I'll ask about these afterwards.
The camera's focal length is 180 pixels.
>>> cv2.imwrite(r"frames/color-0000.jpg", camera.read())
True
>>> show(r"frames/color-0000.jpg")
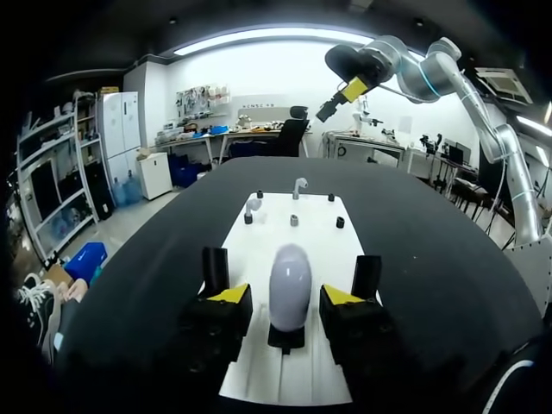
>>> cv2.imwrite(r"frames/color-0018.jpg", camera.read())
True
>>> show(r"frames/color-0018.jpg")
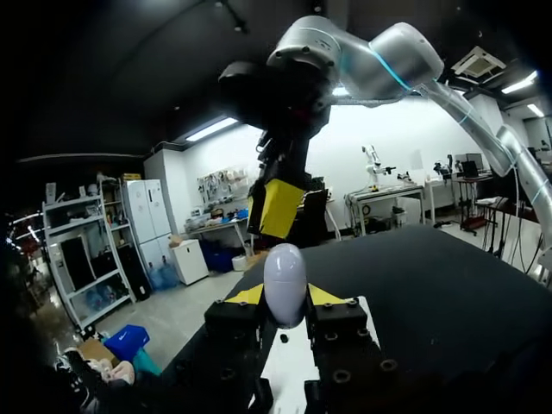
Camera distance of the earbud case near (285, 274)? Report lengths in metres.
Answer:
0.09 m
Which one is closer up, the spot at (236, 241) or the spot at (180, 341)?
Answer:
the spot at (180, 341)
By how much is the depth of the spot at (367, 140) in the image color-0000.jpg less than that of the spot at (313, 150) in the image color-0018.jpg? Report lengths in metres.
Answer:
0.93 m
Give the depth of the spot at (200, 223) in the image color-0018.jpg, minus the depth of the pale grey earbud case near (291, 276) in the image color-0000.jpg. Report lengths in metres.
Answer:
2.98 m
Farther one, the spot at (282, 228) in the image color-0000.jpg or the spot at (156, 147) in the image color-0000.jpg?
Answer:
the spot at (156, 147) in the image color-0000.jpg
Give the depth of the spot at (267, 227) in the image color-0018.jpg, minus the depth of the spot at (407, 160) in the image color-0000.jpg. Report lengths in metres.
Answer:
-2.34 m
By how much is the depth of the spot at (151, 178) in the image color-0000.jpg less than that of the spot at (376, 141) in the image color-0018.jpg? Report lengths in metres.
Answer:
0.70 m
